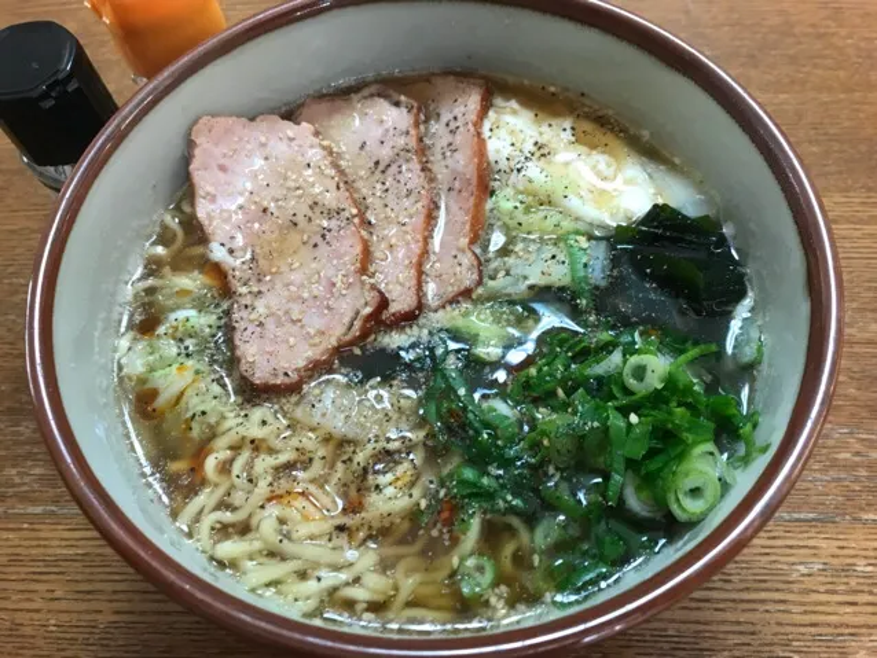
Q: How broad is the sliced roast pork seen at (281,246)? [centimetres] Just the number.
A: 3.7
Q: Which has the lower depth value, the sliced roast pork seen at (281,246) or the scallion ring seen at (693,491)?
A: scallion ring
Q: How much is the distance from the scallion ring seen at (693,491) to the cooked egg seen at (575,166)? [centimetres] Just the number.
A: 10.0
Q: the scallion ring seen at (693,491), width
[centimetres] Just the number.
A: 1.4
